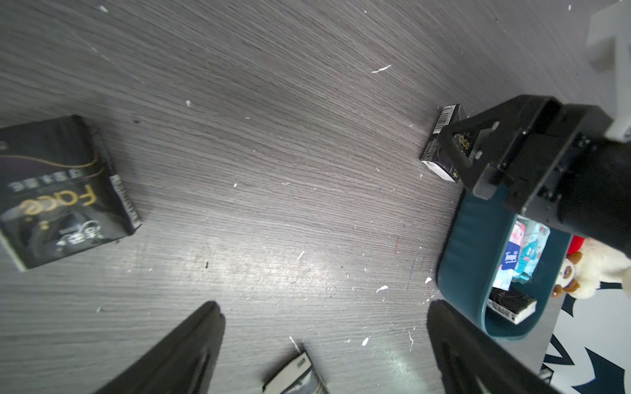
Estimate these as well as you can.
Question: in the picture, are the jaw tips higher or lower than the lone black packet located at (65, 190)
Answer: In the picture, the jaw tips appear lower than the lone black packet located at (65, 190).

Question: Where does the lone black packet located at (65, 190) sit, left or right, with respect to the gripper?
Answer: I'm going with left.

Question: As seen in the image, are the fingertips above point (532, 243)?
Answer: No.

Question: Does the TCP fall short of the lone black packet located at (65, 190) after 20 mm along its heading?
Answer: Yes

